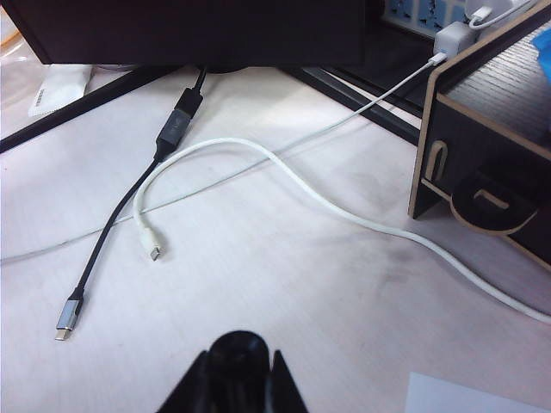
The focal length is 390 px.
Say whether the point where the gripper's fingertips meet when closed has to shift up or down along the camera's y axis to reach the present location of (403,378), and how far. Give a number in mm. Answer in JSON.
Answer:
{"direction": "down", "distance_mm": 60}

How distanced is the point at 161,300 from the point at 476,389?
0.667 ft

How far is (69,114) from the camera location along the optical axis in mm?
443

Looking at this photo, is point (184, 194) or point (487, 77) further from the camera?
point (184, 194)

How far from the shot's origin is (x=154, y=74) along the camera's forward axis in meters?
0.472

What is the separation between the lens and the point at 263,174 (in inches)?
13.55

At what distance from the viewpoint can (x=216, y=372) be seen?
81 mm

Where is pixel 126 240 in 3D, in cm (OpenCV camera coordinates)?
(-12.5, 2.9, 31.8)

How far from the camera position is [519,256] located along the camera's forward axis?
10.13 inches

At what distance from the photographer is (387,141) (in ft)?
1.137

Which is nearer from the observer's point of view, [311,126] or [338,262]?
[338,262]

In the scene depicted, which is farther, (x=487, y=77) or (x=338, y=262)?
(x=338, y=262)

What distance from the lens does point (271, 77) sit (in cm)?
44.1

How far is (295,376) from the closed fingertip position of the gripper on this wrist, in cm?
15.1

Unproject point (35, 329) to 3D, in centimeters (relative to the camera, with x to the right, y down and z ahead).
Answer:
(-17.3, 8.8, 27.8)

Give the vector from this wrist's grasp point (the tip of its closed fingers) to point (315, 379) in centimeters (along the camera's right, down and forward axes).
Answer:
(2.9, 6.4, 13.3)

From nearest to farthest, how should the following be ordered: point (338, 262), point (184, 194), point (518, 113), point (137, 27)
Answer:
point (518, 113)
point (338, 262)
point (184, 194)
point (137, 27)

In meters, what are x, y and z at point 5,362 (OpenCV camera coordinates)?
(-0.187, 0.107, 0.265)

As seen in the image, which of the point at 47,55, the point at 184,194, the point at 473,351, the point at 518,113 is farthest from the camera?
the point at 47,55

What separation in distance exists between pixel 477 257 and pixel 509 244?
0.024 metres

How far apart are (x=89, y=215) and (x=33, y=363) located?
12.6cm

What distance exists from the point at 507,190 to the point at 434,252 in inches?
3.20

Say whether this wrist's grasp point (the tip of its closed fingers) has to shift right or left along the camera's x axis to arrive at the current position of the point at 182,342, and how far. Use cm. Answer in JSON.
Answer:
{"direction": "left", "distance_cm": 5.4}

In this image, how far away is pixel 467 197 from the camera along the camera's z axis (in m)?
0.204

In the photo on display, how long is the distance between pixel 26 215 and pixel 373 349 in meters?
0.319

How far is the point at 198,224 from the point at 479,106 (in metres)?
0.216

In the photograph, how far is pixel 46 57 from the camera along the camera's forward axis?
0.435 m
